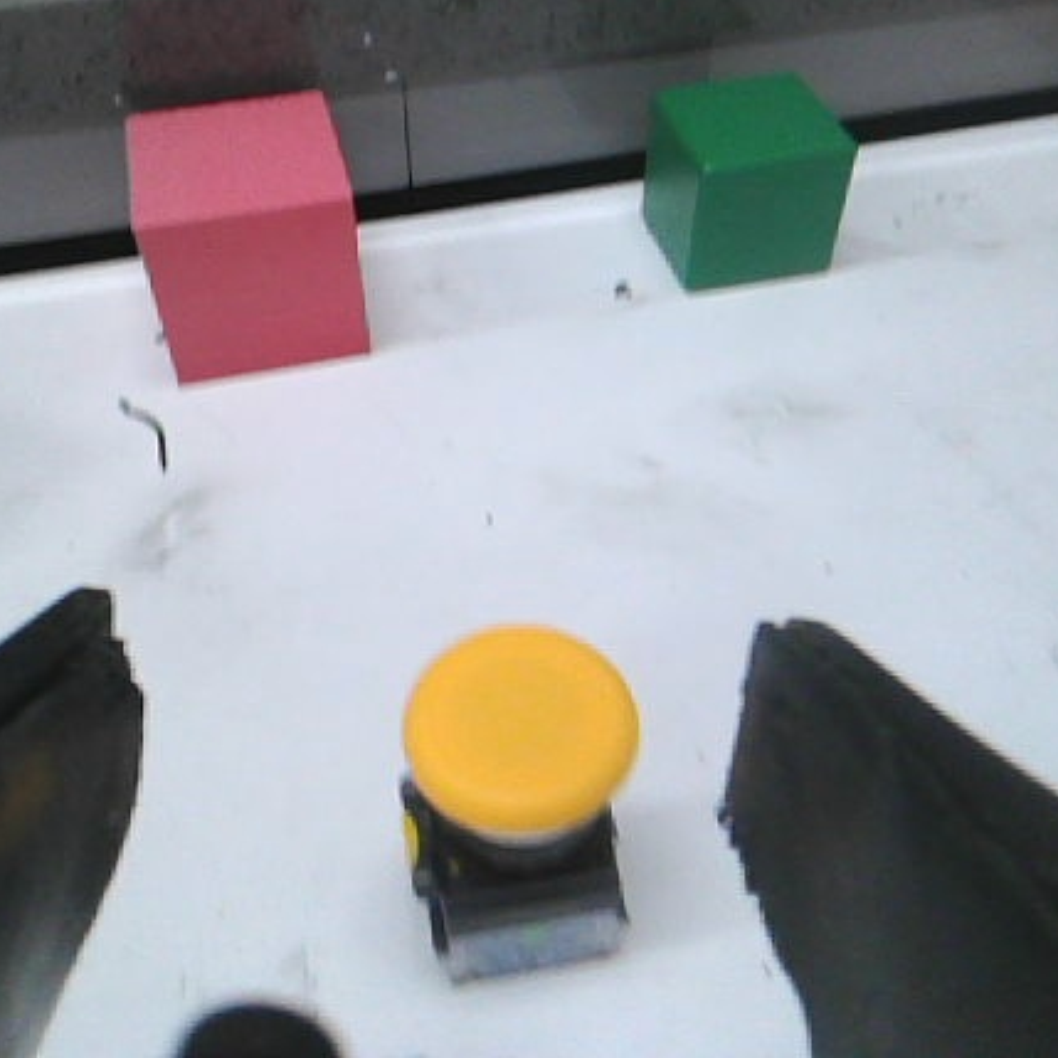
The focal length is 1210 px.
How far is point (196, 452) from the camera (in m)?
0.34
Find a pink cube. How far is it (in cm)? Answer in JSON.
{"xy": [242, 205], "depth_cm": 32.5}
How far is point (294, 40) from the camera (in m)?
0.37
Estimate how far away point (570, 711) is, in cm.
19.9
